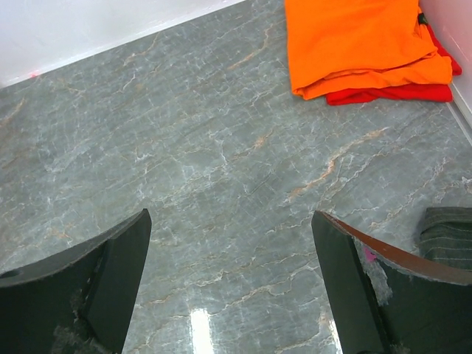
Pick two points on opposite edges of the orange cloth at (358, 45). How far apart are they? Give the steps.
Real size ≈ 19.9 cm
Endpoints: (288, 50), (431, 41)
Apparent size = sqrt((431 - 288)^2 + (50 - 41)^2) = 143 px
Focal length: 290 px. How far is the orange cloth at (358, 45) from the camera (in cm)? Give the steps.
Depth = focal length * real size / apparent size = 290 * 19.9 / 143 = 40.4 cm
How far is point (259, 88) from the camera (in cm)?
49.0
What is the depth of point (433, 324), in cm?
6.1
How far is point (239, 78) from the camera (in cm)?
51.1
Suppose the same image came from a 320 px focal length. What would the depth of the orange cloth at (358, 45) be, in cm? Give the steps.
Depth = focal length * real size / apparent size = 320 * 19.9 / 143 = 44.5 cm
